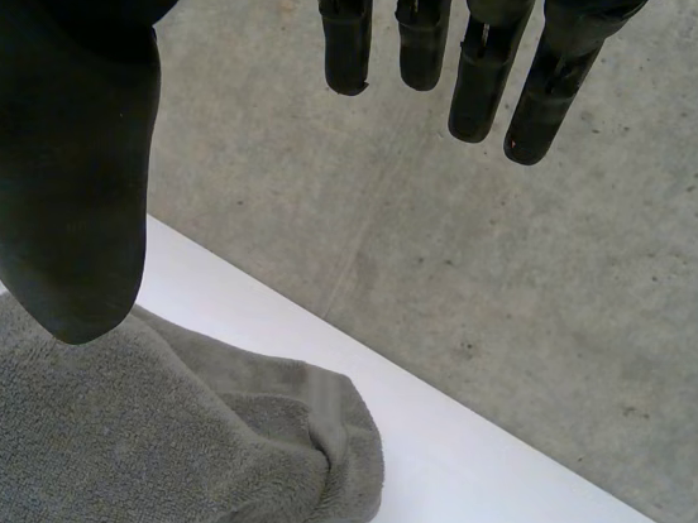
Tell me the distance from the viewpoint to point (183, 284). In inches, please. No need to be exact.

27 inches.

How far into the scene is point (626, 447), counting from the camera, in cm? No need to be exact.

63 centimeters.

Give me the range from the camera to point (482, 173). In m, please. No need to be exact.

0.67 meters.

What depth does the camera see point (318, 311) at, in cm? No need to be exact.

78 centimeters.

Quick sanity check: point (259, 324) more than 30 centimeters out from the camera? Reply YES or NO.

YES.

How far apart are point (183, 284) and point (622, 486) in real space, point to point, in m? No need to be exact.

0.63 meters.

